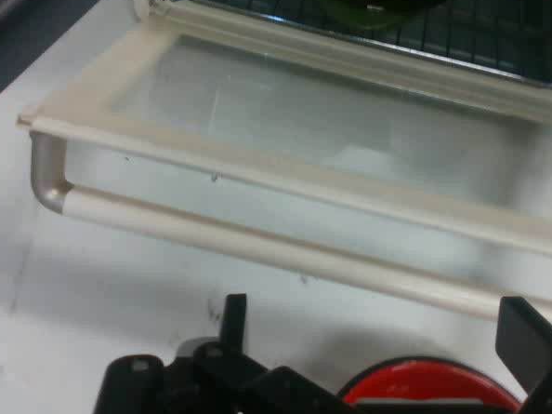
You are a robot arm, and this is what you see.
Looking at point (x=256, y=60) and point (x=410, y=371), what sits nearer the lens is point (x=410, y=371).
Looking at point (x=492, y=96) and the bowl seen at (x=425, y=381), what sits nearer the lens is the bowl seen at (x=425, y=381).
Looking at point (x=421, y=196) and point (x=216, y=34), what sits nearer the lens is point (x=421, y=196).
Point (x=452, y=204) lies at roughly 303 millimeters from the camera.
The straight-line distance between point (x=421, y=196) and the bowl seen at (x=425, y=381) is 123 millimeters.
The distance from the camera to point (x=108, y=79) is 347 millimeters.
The vector from point (x=410, y=371) to point (x=216, y=34) has a length of 295 millimeters.
